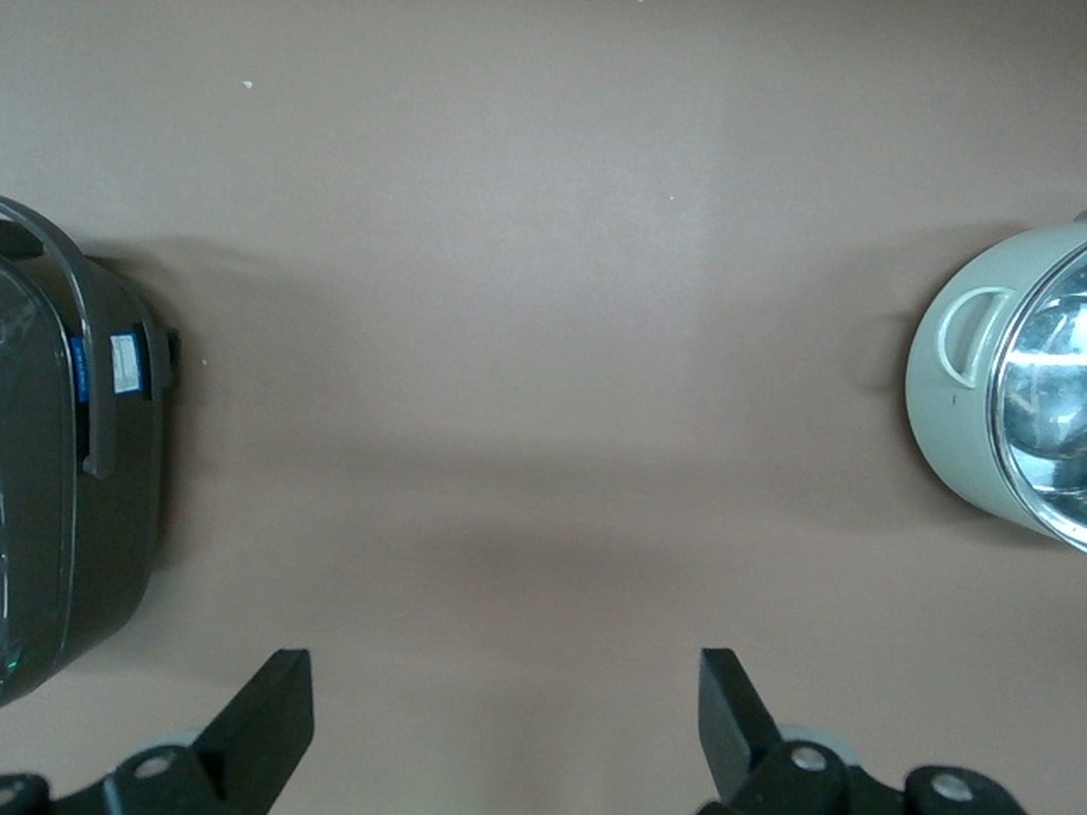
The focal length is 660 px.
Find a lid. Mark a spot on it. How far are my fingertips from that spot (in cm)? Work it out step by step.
Where the fingertips would meet: pixel (507, 663), depth ≈ 16.4 cm
Lid: pixel (36, 381), depth ≈ 44.4 cm
Forward = object depth - fingertip depth = 44.4 - 16.4 = 28.0 cm
Right of the fingertips ≈ -33.8 cm
Down from the fingertips ≈ -8.5 cm
Total distance = √(forward² + right² + down²) = √(28.0² + (-33.8)² + (-8.5)²) = 44.7 cm
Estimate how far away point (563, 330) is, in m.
0.578
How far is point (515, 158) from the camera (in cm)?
55.8
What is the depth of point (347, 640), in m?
0.628
